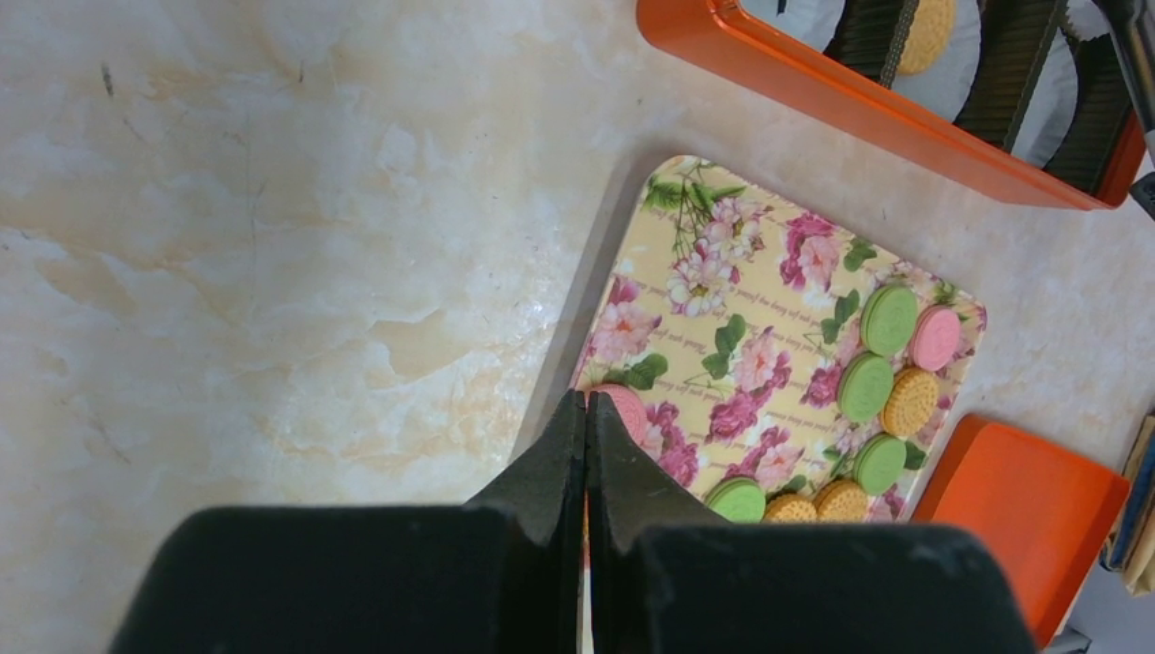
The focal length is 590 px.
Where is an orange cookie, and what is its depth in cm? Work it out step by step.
Position in the image: (911, 401)
Edge pixels: (898, 435), (923, 370)
Size in pixels = sqrt((923 - 898)^2 + (435 - 370)^2) = 70 px
True size: about 4.6 cm
Depth = focal length * true size / size in pixels = 590 * 4.6 / 70 = 38.8 cm
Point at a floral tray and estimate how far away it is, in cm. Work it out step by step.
Position in the image: (744, 279)
Edge pixels: (708, 491), (838, 226)
Size in pixels = sqrt((838 - 708)^2 + (491 - 226)^2) = 295 px
True size: about 16.7 cm
Depth = focal length * true size / size in pixels = 590 * 16.7 / 295 = 33.4 cm
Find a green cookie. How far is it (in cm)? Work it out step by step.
Position in the image: (868, 378)
Edge pixels: (851, 421), (878, 355)
Size in pixels = sqrt((878 - 851)^2 + (421 - 355)^2) = 71 px
True size: about 4.5 cm
Depth = focal length * true size / size in pixels = 590 * 4.5 / 71 = 37.4 cm
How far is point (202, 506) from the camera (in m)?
0.231
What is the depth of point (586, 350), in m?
0.281
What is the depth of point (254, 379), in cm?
22.6
